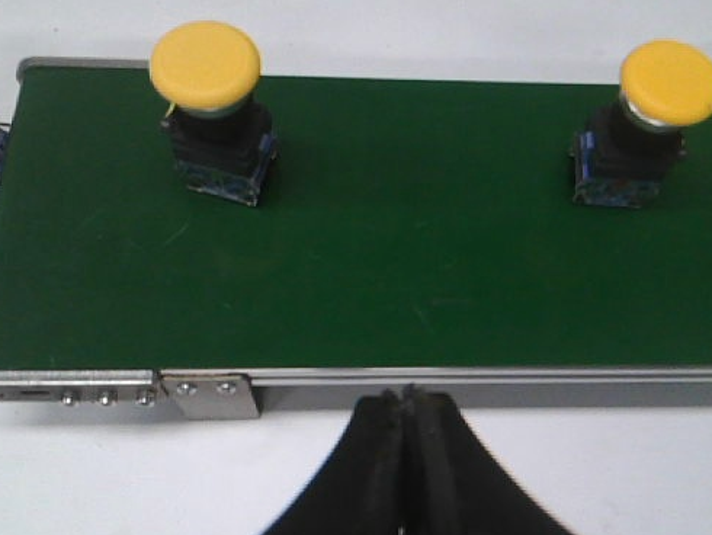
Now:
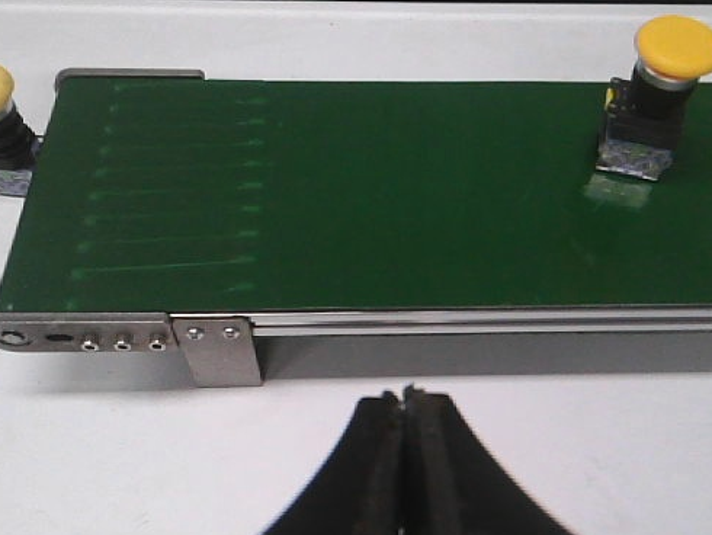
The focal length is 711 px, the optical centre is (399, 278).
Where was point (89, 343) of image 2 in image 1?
[69, 401]
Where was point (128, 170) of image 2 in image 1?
[106, 187]
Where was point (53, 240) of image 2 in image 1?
[22, 276]
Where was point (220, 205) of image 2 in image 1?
[211, 233]
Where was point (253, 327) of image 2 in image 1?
[251, 380]
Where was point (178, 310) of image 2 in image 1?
[166, 366]
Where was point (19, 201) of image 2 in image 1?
out of view
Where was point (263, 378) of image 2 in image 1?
[261, 411]
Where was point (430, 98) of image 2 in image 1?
[450, 98]
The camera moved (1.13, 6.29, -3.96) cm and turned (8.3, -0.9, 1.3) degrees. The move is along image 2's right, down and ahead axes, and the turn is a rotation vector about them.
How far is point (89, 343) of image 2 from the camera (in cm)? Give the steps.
Match in image 1: (69, 401)
Lens distortion: small
Corrected for the turn = (69, 401) rotated by (-8.3, 0.9, -1.3) degrees = (75, 517)
Shift in y = 517 - 343 = 174 px
Pixels from centre = 517 - 278 = 239 px
Depth = (focal length * move down - pixels from centre * move ahead) / shift = (711 * 6.29 - 239 * (-3.96)) / 174 = (4472.19 - (-946.44)) / 174 = 5418.63 / 174 = 31.1 cm
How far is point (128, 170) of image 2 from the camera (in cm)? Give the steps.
Match in image 1: (106, 187)
Lens distortion: small
Corrected for the turn = (106, 187) rotated by (-8.3, 0.9, -1.3) degrees = (120, 297)
Shift in y = 297 - 170 = 127 px
Pixels from centre = 297 - 278 = 19 px
Depth = (focal length * move down - pixels from centre * move ahead) / shift = (711 * 6.29 - 19 * (-3.96)) / 127 = (4472.19 - (-75.24)) / 127 = 4547.43 / 127 = 35.8 cm
